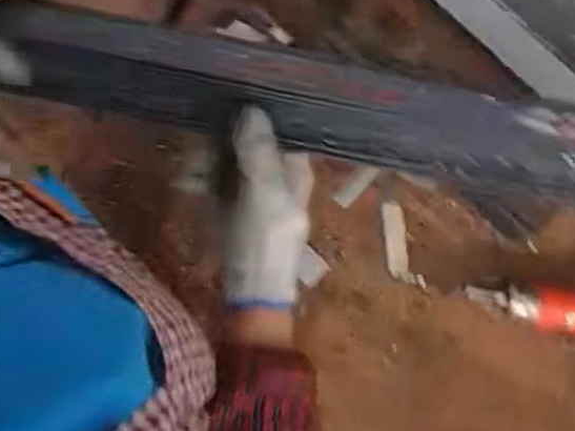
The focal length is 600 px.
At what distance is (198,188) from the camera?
640mm

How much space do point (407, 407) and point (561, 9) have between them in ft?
1.26

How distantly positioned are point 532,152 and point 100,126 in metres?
0.42

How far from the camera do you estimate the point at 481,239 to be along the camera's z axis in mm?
632

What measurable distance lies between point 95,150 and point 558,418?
21.47 inches

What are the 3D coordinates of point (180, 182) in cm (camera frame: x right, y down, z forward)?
(-11.4, -3.5, 63.9)

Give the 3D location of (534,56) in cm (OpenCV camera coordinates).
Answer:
(19.0, -12.3, 47.0)

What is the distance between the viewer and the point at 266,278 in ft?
1.40

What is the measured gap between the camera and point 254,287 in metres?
0.43

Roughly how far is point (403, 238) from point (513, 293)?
0.12m

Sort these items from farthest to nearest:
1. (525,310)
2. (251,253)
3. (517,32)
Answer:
(525,310), (517,32), (251,253)

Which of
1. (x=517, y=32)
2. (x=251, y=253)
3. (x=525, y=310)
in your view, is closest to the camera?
(x=251, y=253)

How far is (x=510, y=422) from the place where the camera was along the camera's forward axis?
0.60 meters

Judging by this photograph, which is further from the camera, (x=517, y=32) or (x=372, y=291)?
(x=372, y=291)

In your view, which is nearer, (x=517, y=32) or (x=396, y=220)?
(x=517, y=32)

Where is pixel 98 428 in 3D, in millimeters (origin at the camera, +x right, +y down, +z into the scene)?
(-70, 79, 222)

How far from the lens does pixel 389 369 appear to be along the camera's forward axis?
2.020 feet

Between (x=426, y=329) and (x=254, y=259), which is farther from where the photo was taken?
(x=426, y=329)

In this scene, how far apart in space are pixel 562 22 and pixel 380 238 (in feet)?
0.88

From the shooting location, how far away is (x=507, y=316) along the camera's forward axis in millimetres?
603

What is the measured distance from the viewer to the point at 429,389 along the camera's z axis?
2.012 ft

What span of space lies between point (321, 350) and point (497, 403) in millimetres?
188

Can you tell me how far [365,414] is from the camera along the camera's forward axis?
1.935ft
